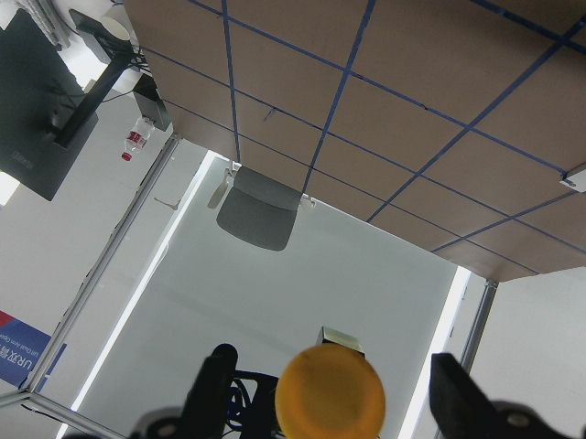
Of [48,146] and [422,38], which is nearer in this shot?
[422,38]

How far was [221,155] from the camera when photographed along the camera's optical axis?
146.1 centimetres

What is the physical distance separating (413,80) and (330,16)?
0.171 metres

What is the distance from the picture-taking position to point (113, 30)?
38.71 inches

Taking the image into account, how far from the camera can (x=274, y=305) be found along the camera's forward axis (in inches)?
95.64

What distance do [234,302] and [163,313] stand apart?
0.402 meters

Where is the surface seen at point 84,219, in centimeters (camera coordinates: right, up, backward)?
(-121.3, 0.3, -245.6)

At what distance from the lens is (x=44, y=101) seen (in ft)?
3.623

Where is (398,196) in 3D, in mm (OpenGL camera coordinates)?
(278, 63, -1141)

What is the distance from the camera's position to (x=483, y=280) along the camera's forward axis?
1452 mm

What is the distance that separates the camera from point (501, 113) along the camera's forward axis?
0.689 m

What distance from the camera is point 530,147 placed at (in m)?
0.733

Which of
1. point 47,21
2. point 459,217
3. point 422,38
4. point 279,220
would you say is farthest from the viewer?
point 279,220

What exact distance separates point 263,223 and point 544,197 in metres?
1.673

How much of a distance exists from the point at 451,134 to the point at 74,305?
1.129 metres

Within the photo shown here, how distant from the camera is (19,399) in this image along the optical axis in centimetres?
124.1

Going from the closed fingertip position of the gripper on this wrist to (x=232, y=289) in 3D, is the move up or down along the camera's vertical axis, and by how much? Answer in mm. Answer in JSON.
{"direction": "down", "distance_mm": 342}

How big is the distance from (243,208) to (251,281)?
0.420m

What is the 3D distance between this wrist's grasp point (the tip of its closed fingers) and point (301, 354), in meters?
0.016

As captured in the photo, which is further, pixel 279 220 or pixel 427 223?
pixel 279 220

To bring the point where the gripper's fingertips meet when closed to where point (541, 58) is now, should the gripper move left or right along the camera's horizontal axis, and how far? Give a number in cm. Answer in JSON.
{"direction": "right", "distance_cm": 31.4}

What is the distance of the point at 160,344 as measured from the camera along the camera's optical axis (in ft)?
7.746

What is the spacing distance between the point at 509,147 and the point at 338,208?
0.723 meters

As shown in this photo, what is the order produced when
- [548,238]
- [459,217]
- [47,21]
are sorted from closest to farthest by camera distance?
[548,238]
[459,217]
[47,21]

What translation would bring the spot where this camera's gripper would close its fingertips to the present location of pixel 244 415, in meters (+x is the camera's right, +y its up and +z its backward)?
(-0.053, -0.106, -0.194)

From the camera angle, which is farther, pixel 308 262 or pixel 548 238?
pixel 308 262

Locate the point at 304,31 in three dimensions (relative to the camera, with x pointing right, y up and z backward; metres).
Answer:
(0.016, 0.314, -0.710)
